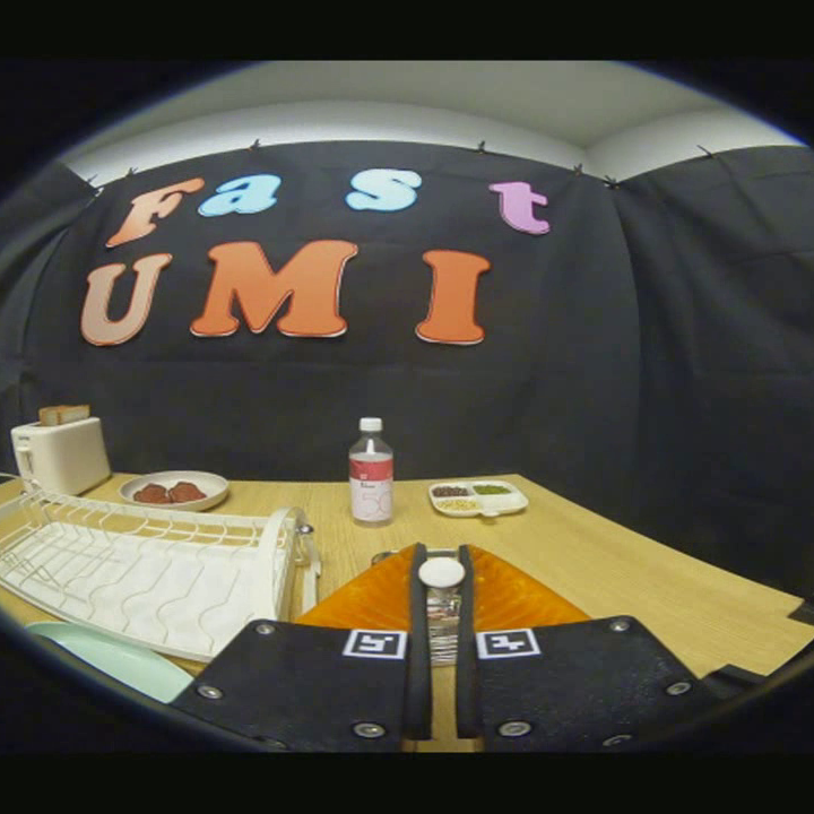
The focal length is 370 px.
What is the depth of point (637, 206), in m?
0.80
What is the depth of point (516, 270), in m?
0.81
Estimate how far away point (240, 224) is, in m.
0.66
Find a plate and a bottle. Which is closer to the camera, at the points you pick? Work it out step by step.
Plate: pixel (469, 504), depth ≈ 57.4 cm
Bottle: pixel (369, 450), depth ≈ 48.8 cm
Compare the depths: 48.8 < 57.4
Answer: bottle
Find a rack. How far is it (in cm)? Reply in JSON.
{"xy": [157, 574], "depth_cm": 27.3}
